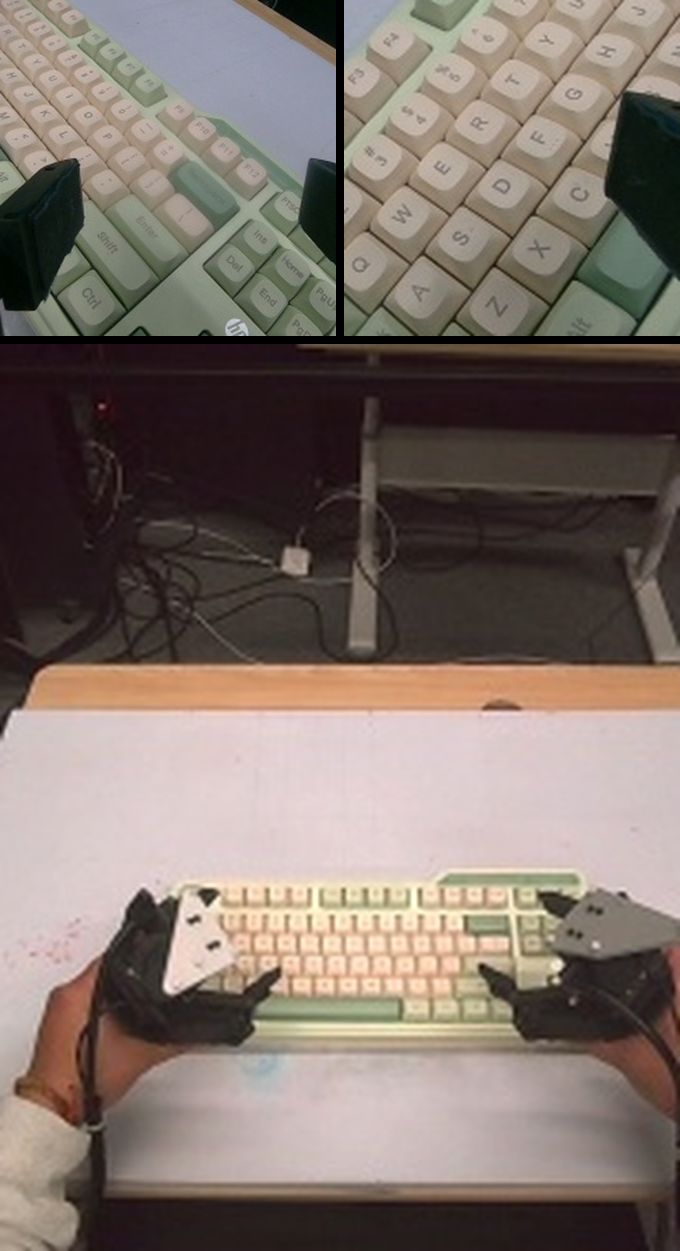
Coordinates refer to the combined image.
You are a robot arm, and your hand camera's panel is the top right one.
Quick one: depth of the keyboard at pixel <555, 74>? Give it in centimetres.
About 16.3 cm.
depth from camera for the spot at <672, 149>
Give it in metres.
About 0.092 m.
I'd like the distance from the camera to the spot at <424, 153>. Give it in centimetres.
About 15.2 cm.
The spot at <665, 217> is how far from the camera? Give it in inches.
About 3.7 in.
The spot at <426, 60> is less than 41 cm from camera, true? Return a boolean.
True
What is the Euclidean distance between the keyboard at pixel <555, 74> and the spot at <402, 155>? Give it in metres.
About 0.057 m.
